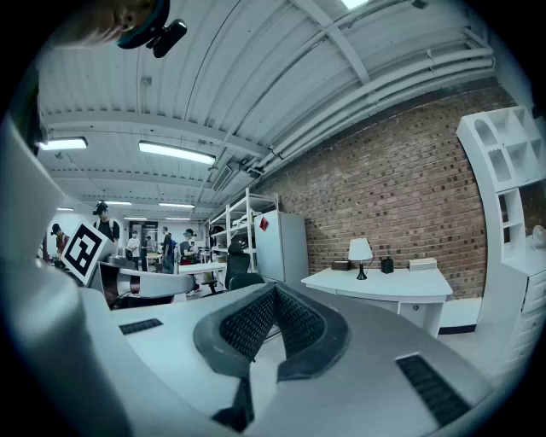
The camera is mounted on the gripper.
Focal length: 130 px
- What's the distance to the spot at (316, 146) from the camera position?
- 71.6 in
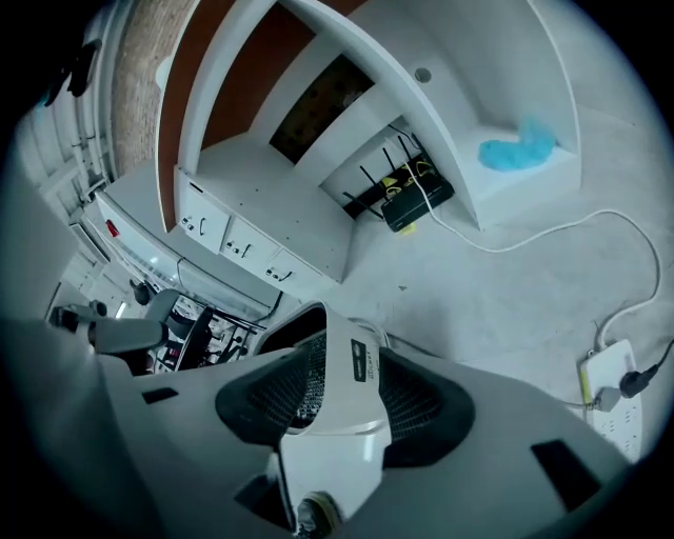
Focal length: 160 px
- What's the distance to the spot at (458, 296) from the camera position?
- 11.3 in
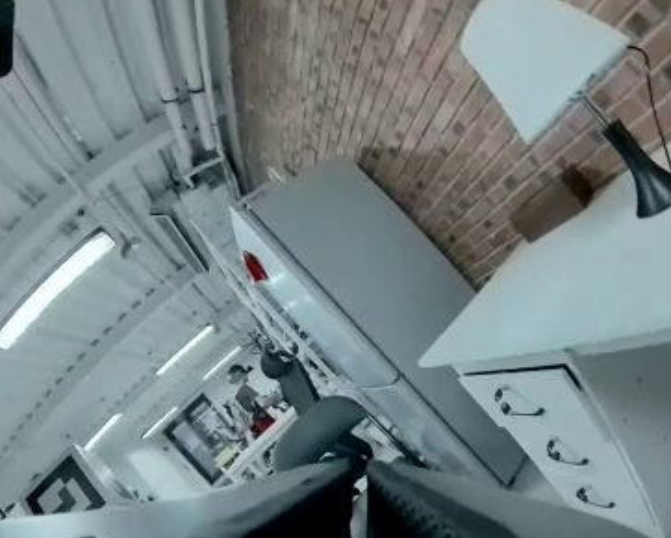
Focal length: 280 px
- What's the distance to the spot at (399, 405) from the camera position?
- 36.5 in
